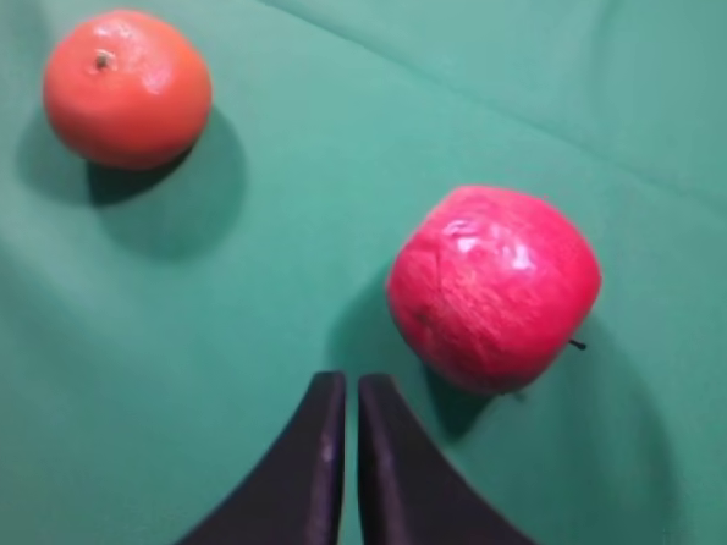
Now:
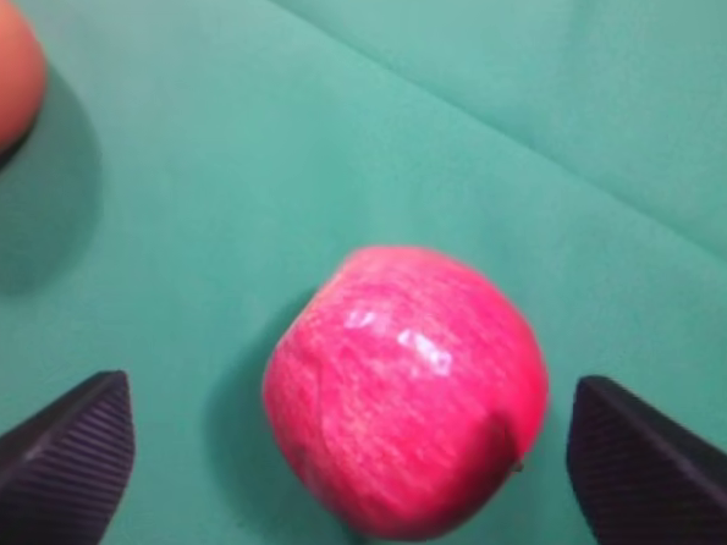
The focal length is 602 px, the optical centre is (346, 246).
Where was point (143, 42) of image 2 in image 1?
[275, 82]
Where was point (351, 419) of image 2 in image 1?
[462, 277]
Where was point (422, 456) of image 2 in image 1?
[515, 299]
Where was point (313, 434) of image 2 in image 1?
[435, 294]
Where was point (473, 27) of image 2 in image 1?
[517, 62]
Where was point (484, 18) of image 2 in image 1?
[525, 56]
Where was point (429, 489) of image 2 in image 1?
[523, 324]
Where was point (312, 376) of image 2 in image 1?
[431, 257]
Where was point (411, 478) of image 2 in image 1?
[508, 315]
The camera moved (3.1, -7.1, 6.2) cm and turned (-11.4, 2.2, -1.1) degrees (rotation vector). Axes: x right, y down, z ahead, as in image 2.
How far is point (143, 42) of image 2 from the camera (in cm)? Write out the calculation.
Same point in image 1: (275, 82)
Lens distortion: small
Corrected for the turn = (275, 82) rotated by (11.4, -2.2, 1.1) degrees = (249, -59)
Disparity in x = 249 - 143 = 106 px
Pixels from centre = 249 - 346 = -97 px
Depth = (focal length * move right - pixels from centre * move ahead) / disparity = (602 * 3.1 - (-97) * 6.2) / 106 = (1866.2 - (-601.4)) / 106 = 2467.6 / 106 = 23.3 cm
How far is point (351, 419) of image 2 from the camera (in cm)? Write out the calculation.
Same point in image 1: (462, 277)
Lens distortion: small
Corrected for the turn = (462, 277) rotated by (11.4, -2.2, 1.1) degrees = (440, 159)
Disparity in y = 159 - 419 = -260 px
Pixels from centre = 159 - 246 = -87 px
Depth = (focal length * move down - pixels from centre * move ahead) / disparity = (602 * (-7.1) - (-87) * 6.2) / (-260) = (-4274.2 - (-539.4)) / (-260) = -3734.8 / (-260) = 14.4 cm
